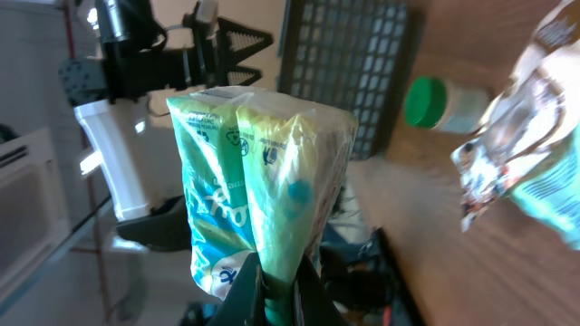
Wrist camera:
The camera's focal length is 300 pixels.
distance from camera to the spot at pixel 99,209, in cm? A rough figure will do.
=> 361 cm
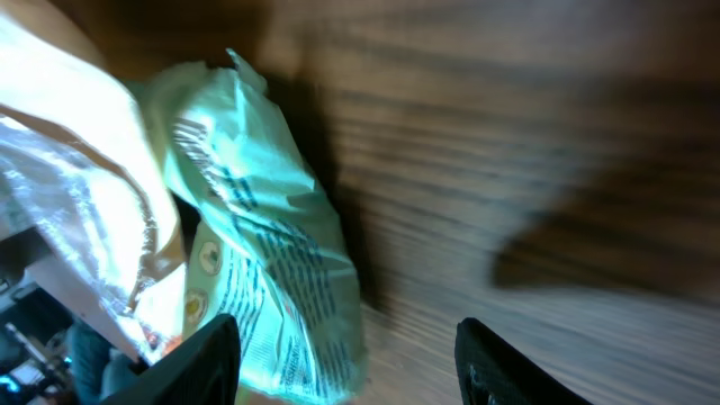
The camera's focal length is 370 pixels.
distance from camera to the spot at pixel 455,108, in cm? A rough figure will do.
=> 8 cm
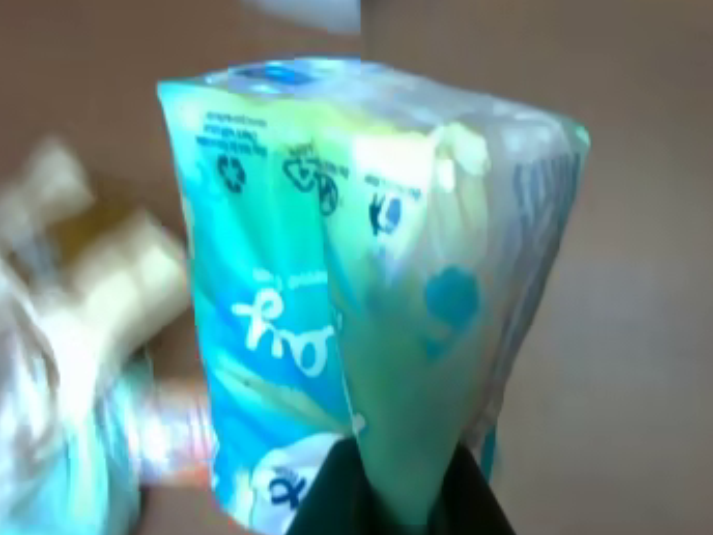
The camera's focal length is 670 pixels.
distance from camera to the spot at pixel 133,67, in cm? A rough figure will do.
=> 45 cm
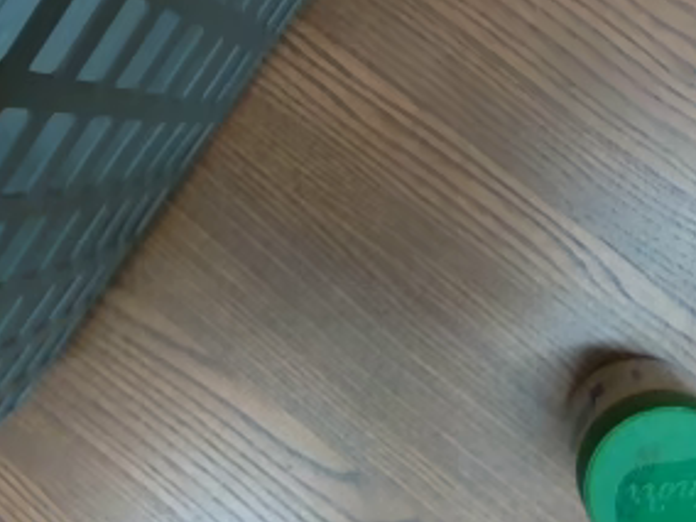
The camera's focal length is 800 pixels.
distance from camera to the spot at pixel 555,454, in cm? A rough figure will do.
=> 38 cm
